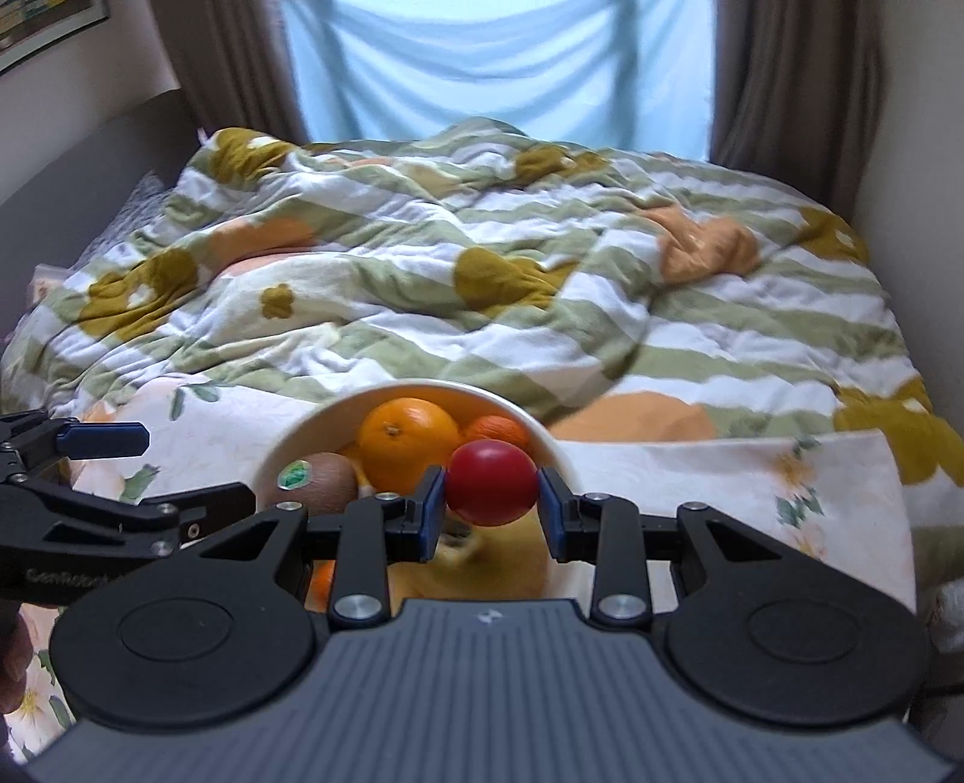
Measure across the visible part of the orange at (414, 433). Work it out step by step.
Actual size ≈ 5.5 cm
Edge pixels: (364, 472), (445, 411)
Apparent size = sqrt((445 - 364)^2 + (472 - 411)^2) = 101 px
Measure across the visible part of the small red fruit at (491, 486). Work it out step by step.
Actual size ≈ 2.7 cm
Edge pixels: (491, 439), (491, 526)
Apparent size = 526 - 439 = 87 px
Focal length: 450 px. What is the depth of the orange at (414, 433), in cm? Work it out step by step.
Distance = focal length * actual size / apparent size = 450 * 5.5 / 101 = 24.5 cm
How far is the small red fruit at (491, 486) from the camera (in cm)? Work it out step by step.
Distance = focal length * actual size / apparent size = 450 * 2.7 / 87 = 14.0 cm
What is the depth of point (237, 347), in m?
0.640
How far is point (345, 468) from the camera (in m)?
0.235
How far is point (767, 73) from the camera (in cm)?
75.7
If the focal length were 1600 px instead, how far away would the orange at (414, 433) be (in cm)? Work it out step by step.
Distance = focal length * actual size / apparent size = 1600 * 5.5 / 101 = 87.1 cm
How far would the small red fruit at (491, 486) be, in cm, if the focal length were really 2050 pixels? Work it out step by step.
Distance = focal length * actual size / apparent size = 2050 * 2.7 / 87 = 63.6 cm
